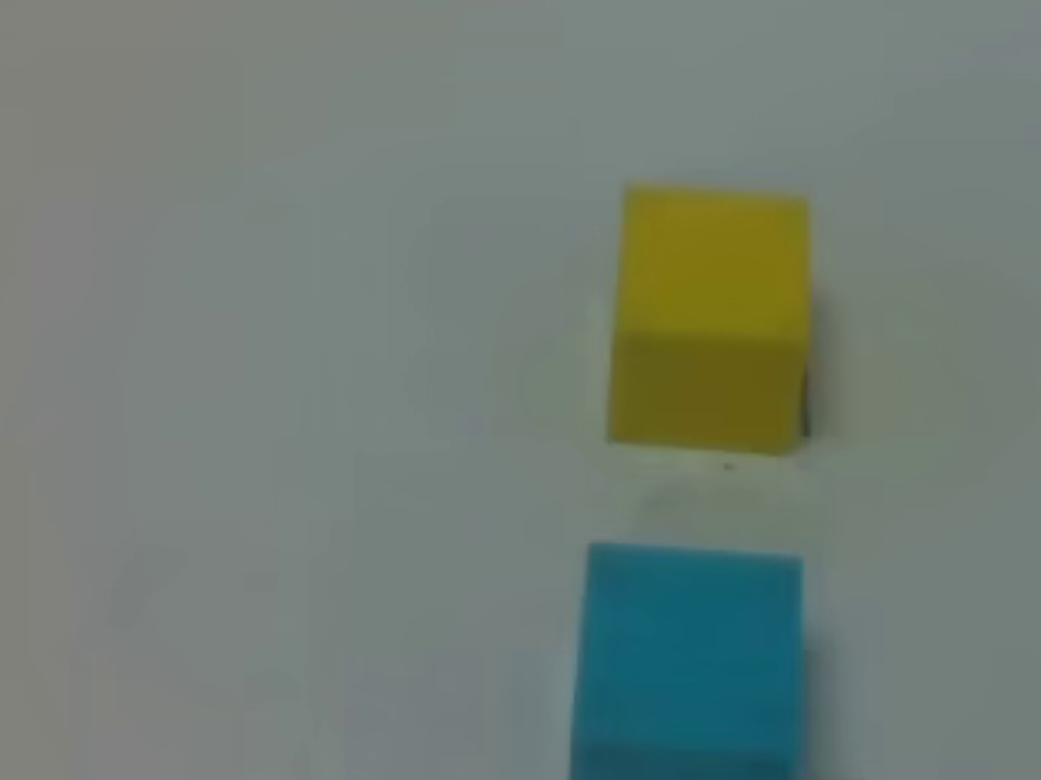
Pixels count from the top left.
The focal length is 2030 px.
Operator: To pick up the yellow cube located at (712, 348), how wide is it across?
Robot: 1.5 inches
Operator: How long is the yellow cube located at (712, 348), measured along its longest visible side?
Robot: 2.1 inches
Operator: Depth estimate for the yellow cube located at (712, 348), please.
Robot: 16.0 inches
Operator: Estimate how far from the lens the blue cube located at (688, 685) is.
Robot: 14.0 inches
